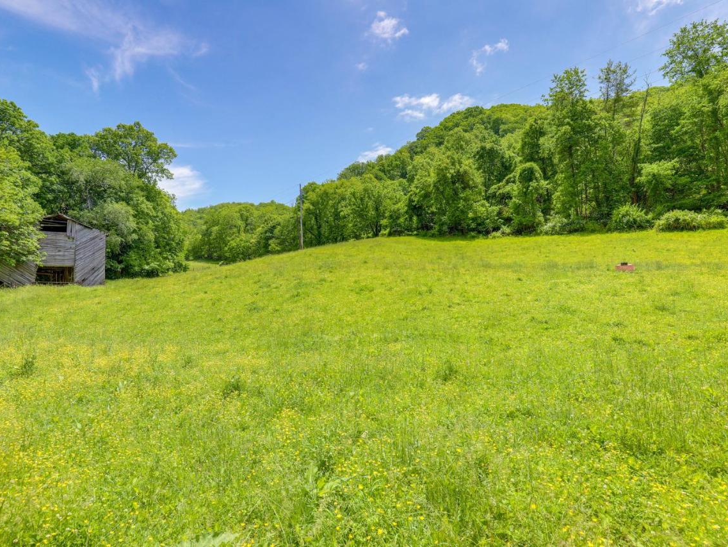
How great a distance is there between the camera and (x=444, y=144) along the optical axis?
7685 centimetres

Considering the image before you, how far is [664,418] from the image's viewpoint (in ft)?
16.3

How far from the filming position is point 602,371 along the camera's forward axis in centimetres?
711

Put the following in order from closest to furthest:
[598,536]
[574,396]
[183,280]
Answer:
[598,536]
[574,396]
[183,280]

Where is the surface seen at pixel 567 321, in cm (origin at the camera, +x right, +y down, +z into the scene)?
(789, 185, 1134)

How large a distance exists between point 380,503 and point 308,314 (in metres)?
12.2

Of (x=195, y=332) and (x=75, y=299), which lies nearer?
(x=195, y=332)

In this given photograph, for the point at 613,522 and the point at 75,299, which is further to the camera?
the point at 75,299

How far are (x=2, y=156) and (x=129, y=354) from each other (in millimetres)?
26475

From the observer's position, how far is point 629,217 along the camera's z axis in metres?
35.2

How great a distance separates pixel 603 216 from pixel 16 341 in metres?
54.4

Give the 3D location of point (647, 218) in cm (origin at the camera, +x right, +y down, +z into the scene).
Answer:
(3306, -636, 3415)

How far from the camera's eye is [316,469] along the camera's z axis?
4.44m

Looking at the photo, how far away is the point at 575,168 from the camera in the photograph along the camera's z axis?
137 feet

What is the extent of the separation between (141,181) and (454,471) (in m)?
60.3

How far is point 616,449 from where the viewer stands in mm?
4646

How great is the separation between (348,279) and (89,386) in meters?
16.4

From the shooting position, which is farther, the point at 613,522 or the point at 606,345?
the point at 606,345

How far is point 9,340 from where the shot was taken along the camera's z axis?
11529mm

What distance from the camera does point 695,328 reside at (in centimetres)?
931

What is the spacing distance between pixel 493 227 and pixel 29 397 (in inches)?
2008

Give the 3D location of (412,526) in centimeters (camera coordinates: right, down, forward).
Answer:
(58, 300, 349)

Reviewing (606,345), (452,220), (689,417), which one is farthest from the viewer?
(452,220)
